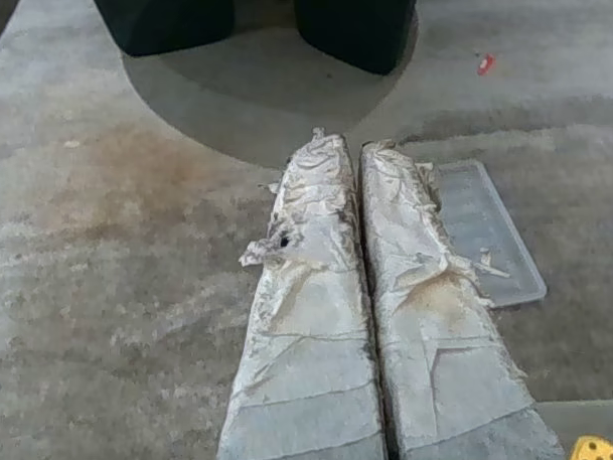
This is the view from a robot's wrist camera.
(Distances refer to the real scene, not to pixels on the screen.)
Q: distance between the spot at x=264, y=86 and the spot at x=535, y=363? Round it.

~0.7 m

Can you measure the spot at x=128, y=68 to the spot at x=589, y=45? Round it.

~0.9 m

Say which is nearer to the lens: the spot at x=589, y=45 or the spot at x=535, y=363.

The spot at x=535, y=363

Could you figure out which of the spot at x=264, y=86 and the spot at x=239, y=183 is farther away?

The spot at x=264, y=86

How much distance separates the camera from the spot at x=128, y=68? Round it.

~1.3 m

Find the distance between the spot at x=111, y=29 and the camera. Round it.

~1.3 m

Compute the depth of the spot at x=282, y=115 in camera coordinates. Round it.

~1.2 m

